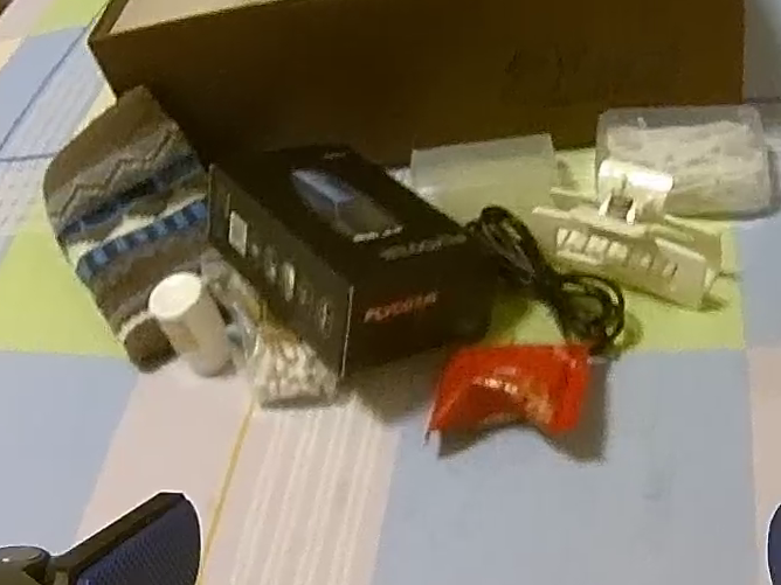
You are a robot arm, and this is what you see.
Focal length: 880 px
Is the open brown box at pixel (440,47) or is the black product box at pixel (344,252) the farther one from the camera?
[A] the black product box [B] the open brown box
B
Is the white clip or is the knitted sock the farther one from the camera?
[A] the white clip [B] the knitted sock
B
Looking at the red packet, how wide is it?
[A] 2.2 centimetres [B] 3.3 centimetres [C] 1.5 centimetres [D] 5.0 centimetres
B
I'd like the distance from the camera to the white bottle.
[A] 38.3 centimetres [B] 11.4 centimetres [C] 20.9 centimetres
A
